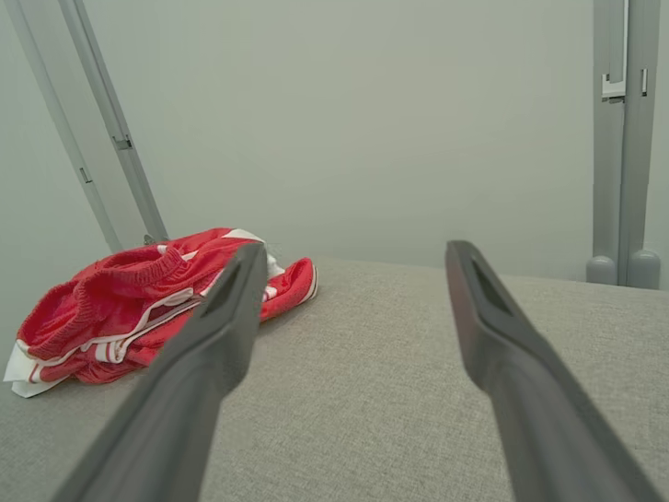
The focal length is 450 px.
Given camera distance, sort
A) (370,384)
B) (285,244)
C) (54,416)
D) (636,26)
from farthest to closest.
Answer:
(285,244) → (636,26) → (54,416) → (370,384)

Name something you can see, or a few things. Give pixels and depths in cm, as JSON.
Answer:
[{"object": "garment", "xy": [137, 313], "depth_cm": 39.3}]

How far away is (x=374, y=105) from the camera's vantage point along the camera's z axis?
0.70 metres

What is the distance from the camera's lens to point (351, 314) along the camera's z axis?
414 mm

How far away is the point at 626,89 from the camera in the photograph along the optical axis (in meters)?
0.54

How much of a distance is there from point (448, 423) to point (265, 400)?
0.13 meters

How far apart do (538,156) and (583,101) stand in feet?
0.29

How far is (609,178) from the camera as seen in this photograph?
1.937 ft

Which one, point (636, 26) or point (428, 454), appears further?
point (636, 26)

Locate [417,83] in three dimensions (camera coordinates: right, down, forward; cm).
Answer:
(12.4, -24.8, 65.4)

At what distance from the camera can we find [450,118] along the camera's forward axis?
653 millimetres

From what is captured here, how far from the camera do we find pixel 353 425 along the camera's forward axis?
296 mm

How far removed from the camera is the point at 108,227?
100.9cm

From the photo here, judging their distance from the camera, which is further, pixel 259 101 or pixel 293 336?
pixel 259 101

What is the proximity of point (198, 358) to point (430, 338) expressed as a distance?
301 millimetres

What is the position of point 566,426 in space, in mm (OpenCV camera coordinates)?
(34, 26, 68)

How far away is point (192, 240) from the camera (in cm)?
47.6

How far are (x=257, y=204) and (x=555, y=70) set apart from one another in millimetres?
580
